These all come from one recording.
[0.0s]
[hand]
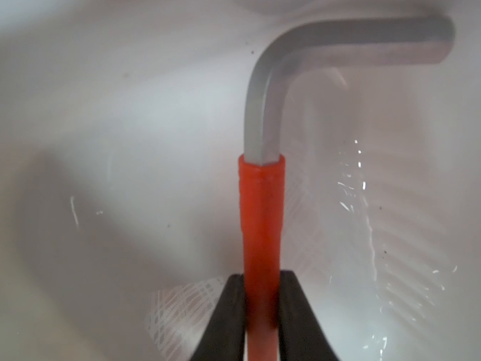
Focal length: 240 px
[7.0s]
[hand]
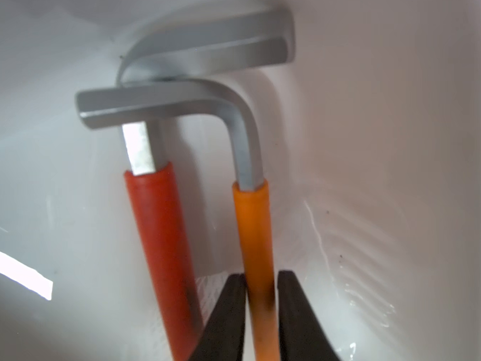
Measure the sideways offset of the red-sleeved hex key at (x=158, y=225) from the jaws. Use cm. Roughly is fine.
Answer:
left 3
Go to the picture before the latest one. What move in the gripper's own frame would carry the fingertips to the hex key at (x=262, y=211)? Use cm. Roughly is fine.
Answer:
right 0, up 4, back 0
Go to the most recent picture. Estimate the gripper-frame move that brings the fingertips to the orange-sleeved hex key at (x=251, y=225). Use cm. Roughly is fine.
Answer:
left 0, up 4, back 0
